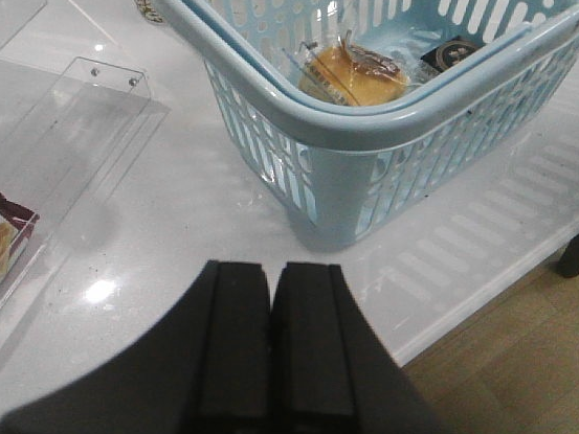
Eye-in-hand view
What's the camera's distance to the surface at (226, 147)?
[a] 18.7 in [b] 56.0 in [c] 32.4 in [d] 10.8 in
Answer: [a]
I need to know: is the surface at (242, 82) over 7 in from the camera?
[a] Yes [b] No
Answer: [a]
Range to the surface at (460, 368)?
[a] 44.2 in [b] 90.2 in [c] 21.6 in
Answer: [a]
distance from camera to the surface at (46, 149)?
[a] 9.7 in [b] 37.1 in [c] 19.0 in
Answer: [c]
